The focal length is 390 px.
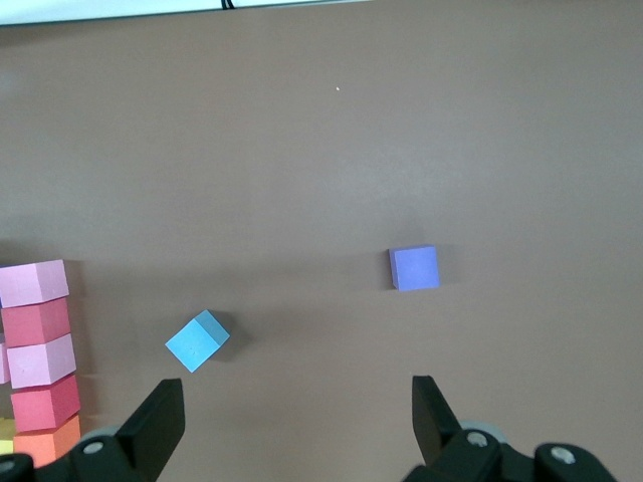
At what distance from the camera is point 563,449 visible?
9.6cm

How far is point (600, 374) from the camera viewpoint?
2.041 ft

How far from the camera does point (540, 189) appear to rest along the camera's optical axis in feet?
1.992

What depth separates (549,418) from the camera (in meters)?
0.629

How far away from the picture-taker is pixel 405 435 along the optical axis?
0.637m

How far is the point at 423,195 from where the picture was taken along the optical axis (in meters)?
0.613

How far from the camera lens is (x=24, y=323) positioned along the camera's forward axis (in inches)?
22.92

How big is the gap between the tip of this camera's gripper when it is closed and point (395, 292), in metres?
0.477

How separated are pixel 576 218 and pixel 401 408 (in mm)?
413

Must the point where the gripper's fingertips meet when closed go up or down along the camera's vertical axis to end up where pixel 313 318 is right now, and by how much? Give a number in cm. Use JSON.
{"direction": "down", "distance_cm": 6.4}

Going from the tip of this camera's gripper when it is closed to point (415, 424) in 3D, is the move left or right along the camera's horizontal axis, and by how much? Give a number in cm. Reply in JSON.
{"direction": "right", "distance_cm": 4.5}

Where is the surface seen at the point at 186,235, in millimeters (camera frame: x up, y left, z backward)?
(11, 222, -626)

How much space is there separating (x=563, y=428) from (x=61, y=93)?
0.976 meters

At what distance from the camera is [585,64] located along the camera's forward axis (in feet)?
1.947

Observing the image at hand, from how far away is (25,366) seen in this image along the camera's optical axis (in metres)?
0.584

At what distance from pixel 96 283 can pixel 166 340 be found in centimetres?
14.8

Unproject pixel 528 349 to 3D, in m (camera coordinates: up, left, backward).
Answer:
(-0.174, -0.331, -0.623)

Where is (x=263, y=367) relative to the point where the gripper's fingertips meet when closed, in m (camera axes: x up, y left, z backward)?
(-0.144, 0.088, -0.472)

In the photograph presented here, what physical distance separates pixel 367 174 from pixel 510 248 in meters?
0.257

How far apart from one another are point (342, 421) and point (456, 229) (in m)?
0.364

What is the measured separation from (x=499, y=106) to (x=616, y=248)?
0.291m

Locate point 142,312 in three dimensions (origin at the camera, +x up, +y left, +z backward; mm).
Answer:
(-116, 299, -636)

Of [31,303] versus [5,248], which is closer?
[31,303]
